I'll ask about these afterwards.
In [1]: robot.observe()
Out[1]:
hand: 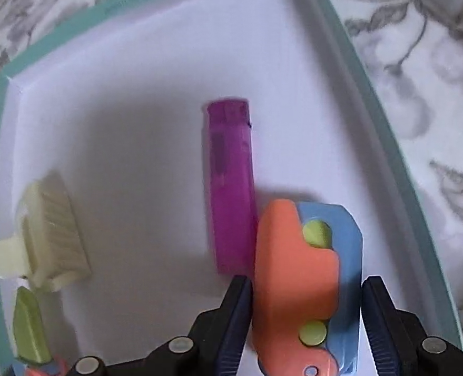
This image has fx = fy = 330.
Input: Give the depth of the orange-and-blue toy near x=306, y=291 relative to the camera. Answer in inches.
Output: 4.2 in
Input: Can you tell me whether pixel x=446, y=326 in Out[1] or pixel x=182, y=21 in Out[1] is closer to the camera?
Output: pixel x=446, y=326 in Out[1]
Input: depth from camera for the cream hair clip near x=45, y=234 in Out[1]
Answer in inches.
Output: 5.4 in
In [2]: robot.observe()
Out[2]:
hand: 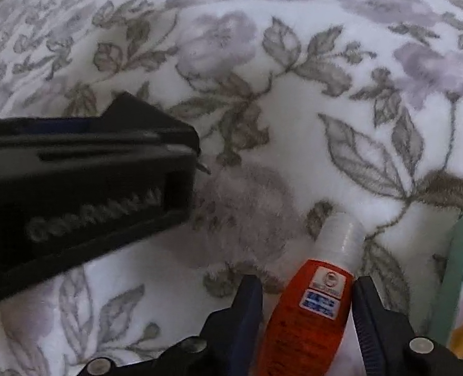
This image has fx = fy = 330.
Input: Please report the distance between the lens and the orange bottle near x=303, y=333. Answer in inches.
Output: 3.8 in
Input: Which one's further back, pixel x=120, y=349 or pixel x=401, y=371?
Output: pixel x=120, y=349
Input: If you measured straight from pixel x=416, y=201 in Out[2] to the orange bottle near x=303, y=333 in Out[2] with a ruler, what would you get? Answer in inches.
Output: 3.2 in
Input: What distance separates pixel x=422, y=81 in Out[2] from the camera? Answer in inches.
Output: 6.3 in
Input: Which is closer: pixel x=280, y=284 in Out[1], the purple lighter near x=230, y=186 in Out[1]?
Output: pixel x=280, y=284 in Out[1]
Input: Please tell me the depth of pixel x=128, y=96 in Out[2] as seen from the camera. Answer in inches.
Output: 6.4 in
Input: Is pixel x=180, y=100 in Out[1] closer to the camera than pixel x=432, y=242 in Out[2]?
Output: no
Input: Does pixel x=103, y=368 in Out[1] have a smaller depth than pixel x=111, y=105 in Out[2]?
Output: yes
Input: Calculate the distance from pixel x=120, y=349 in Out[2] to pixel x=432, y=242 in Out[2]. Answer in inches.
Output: 6.0 in
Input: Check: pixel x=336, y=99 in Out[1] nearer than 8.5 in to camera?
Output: yes
